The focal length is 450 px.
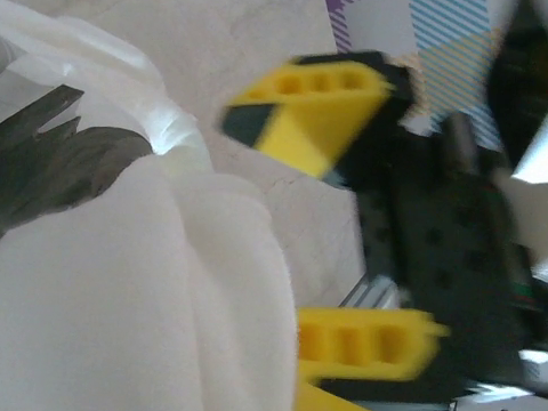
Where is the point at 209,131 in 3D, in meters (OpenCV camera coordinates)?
(-0.057, -0.064, 0.393)

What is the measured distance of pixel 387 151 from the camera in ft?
0.661

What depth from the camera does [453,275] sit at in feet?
0.493

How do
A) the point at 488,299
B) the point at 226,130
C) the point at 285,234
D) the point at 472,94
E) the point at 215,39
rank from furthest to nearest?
1. the point at 472,94
2. the point at 285,234
3. the point at 215,39
4. the point at 226,130
5. the point at 488,299

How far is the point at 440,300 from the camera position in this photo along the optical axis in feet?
0.499

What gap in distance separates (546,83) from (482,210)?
0.049m

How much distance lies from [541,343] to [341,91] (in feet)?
0.351

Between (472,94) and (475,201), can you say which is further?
(472,94)

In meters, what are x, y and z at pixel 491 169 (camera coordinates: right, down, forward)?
(0.080, -0.013, 0.173)

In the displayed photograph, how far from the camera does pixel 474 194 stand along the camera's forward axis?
160 millimetres

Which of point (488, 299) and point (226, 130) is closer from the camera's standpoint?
point (488, 299)

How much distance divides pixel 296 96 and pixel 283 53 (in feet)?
1.128

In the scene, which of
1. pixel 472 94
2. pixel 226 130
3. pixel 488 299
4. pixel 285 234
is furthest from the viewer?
pixel 472 94

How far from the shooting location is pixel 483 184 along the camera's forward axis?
0.165 metres

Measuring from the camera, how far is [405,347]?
12.6 centimetres

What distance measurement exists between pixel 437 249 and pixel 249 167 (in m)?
0.290

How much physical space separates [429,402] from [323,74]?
122mm

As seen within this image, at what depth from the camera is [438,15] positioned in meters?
0.594

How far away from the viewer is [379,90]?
0.175 m

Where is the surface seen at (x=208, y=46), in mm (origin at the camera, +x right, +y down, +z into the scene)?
(-59, -142, 402)

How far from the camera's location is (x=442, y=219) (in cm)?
16.3

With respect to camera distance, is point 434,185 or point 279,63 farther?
point 279,63

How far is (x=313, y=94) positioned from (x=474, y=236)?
0.078 metres
